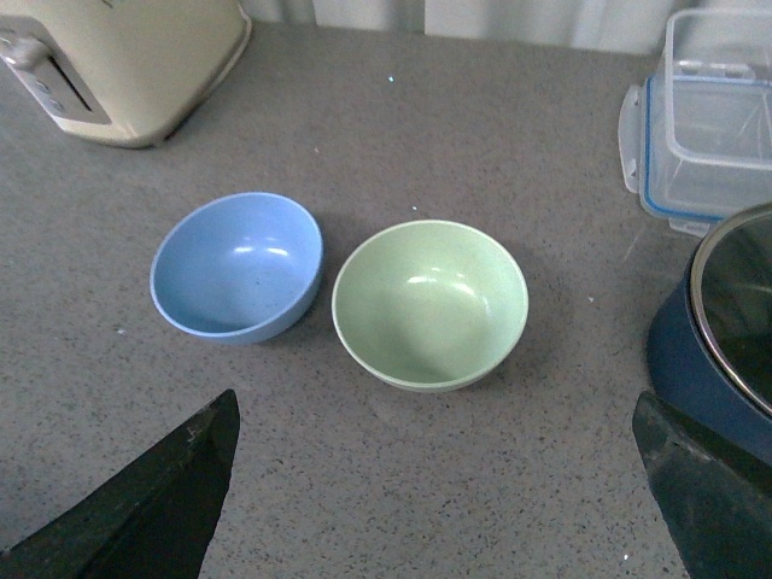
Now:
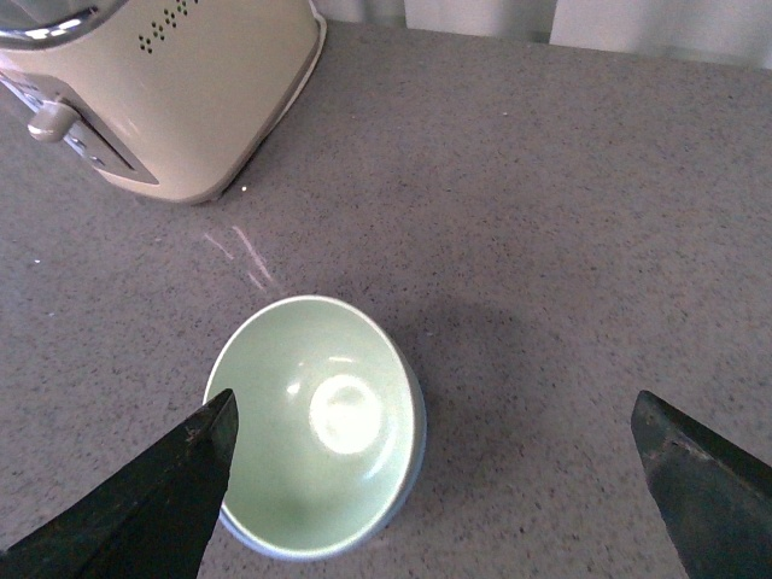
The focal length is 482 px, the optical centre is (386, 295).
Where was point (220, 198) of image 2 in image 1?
[163, 143]
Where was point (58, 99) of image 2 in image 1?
[32, 38]
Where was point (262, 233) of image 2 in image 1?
[199, 166]
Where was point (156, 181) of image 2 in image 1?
[109, 121]
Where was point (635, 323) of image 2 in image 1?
[480, 203]
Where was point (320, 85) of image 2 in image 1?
[247, 64]
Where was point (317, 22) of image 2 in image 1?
[244, 19]
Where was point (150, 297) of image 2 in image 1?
[102, 215]
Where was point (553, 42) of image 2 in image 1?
[426, 33]
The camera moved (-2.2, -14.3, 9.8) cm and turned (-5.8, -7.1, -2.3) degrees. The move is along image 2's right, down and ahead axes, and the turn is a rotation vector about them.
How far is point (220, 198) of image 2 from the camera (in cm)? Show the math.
Match in image 1: (163, 143)
Lens distortion: small
Without the rotation = (163, 143) rotated by (5.8, 7.1, 2.3) degrees = (232, 88)
Shift in y = 88 - 198 = -110 px
Pixels from centre = 88 - 295 = -207 px
Depth = (focal length * move down - pixels from centre * move ahead) / shift = (482 * (-14.3) - (-207) * 9.8) / (-110) = (-6892.6 - (-2028.6)) / (-110) = -4864 / (-110) = 44.2 cm
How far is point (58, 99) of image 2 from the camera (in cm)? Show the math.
Match in image 1: (32, 38)
Lens distortion: small
Without the rotation = (32, 38) rotated by (5.8, 7.1, 2.3) degrees = (110, -18)
Shift in y = -18 - 99 = -117 px
Pixels from centre = -18 - 295 = -313 px
Depth = (focal length * move down - pixels from centre * move ahead) / shift = (482 * (-14.3) - (-313) * 9.8) / (-117) = (-6892.6 - (-3067.4)) / (-117) = -3825.2 / (-117) = 32.7 cm
